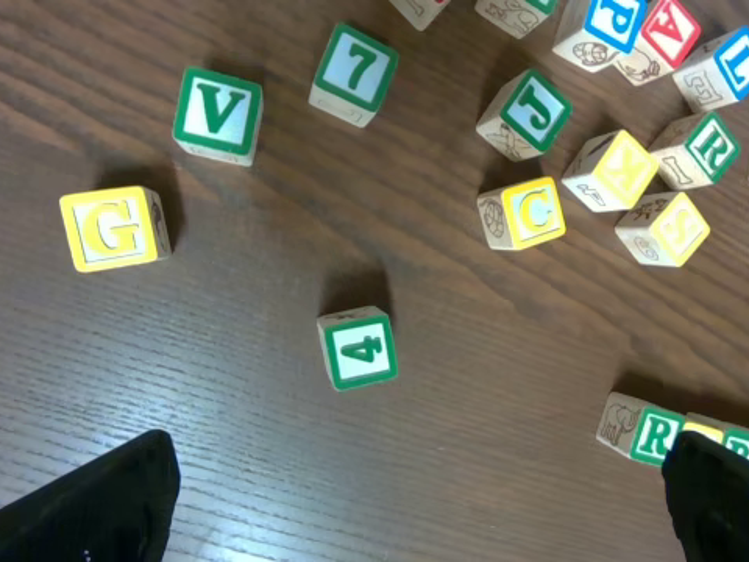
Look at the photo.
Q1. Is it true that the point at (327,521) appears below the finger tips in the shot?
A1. yes

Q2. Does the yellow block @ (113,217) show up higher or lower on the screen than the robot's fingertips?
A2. higher

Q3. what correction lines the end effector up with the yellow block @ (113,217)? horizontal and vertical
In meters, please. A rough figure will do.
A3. left by 0.12 / up by 0.01

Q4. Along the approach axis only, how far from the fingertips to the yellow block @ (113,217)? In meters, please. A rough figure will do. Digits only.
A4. 0.12

